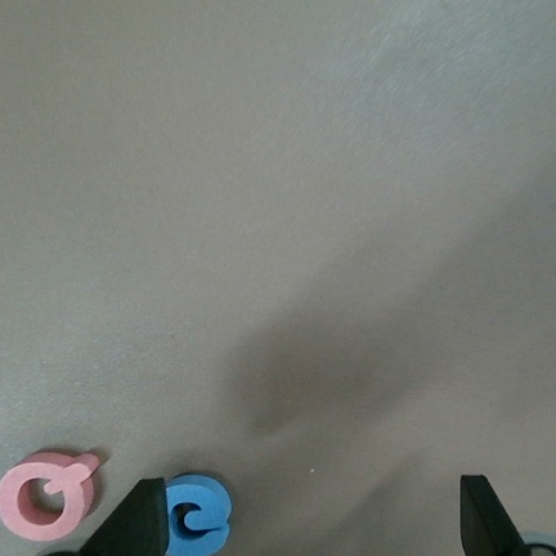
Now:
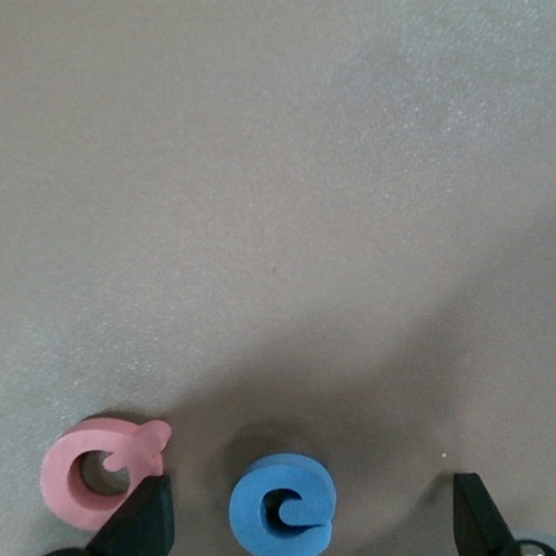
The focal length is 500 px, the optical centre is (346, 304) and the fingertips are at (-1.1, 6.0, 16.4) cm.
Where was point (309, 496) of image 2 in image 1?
[207, 507]
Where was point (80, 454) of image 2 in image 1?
[26, 482]
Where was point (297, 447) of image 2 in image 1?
[201, 468]
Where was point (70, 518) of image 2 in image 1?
[21, 532]
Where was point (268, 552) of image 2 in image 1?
[177, 552]
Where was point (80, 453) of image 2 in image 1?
[26, 480]
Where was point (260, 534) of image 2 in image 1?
[171, 538]
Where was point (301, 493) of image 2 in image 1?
[201, 505]
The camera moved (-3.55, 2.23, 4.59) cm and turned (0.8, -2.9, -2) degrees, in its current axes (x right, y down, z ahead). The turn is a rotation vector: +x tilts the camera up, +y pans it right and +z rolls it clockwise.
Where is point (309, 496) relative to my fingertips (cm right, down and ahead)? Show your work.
Match in image 1: (207, 507)
Lens distortion: small
Without the rotation = (207, 507) rotated by (-0.8, 2.9, 2) degrees = (226, 508)
Disparity in x = 226 - 309 = -83 px
Pixels from centre = 226 - 346 = -120 px
Depth = (focal length × move right - pixels from centre × move ahead) / disparity = (500 × (-3.55) - (-120) × 4.59) / (-83) = (-1775 - (-550.8)) / (-83) = -1224.2 / (-83) = 14.7 cm
Right of the camera = (x - centre x) × depth / focal length = (309 - 346) × 14.7 / 500 = -1.1 cm
Down from the camera = (y - centre y) × depth / focal length = (496 - 304) × 14.7 / 500 = 5.6 cm
Offset = (right, down, depth) - fingertips = (-1.1, 5.6, 14.7) - (-1.1, 6.0, 16.4) = (0.0, -0.4, -1.7) cm
Would closing now pinch that exact spot? yes
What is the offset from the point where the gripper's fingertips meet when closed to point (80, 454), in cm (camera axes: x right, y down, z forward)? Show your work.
Match in image 1: (26, 482)
Lens distortion: small, but there's too little parallax to triangulate reliably
Estimated depth ≈ 14.6 cm
Right of the camera = (x - centre x) × depth / focal length = (80 - 346) × 14.6 / 500 = -7.8 cm
Down from the camera = (y - centre y) × depth / focal length = (454 - 304) × 14.6 / 500 = 4.4 cm
Offset = (right, down, depth) - fingertips = (-7.8, 4.4, 14.6) - (-1.1, 6.0, 16.4) = (-6.7, -1.6, -1.8) cm
Would closing now pinch that exact spot? no
